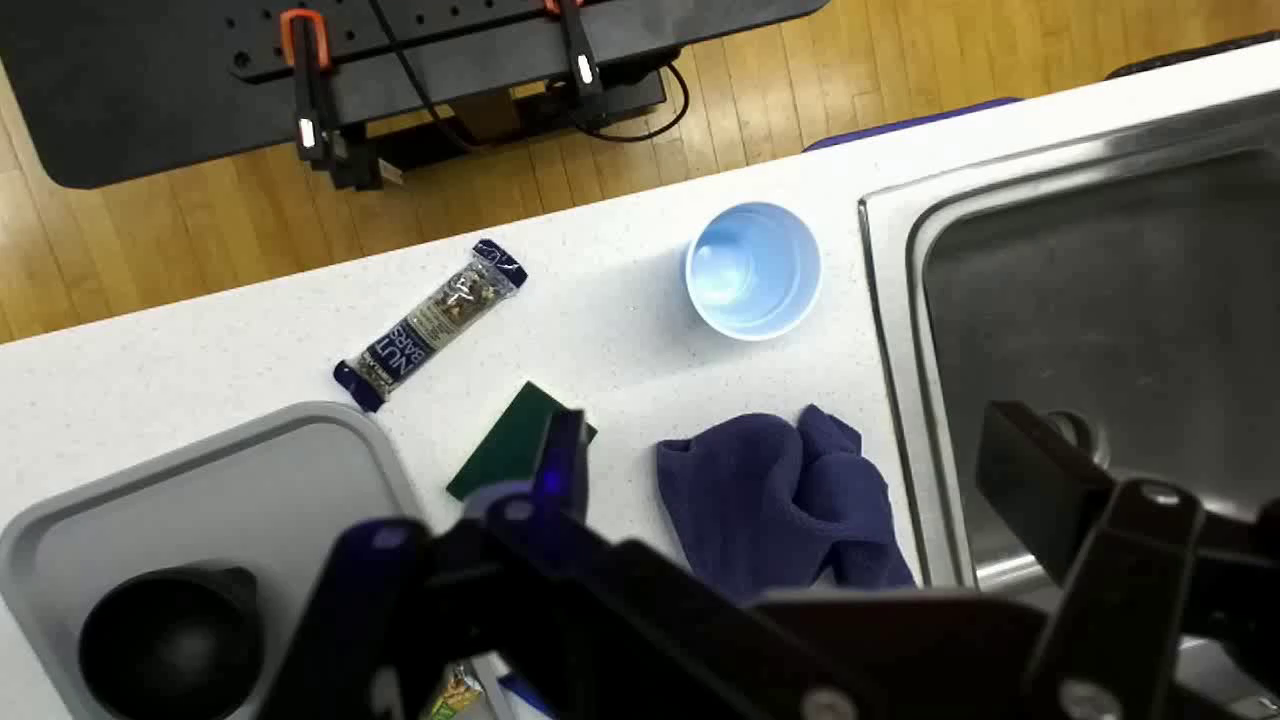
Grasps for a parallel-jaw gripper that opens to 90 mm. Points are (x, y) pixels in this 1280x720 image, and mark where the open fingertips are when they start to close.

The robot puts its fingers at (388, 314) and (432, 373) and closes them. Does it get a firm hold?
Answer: Yes

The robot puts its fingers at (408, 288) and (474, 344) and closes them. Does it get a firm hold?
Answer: Yes

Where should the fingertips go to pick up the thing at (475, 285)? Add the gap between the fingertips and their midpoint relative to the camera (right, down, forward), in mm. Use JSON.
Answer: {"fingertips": [[400, 301], [455, 356]], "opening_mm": 59, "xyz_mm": [-169, -17, 565]}

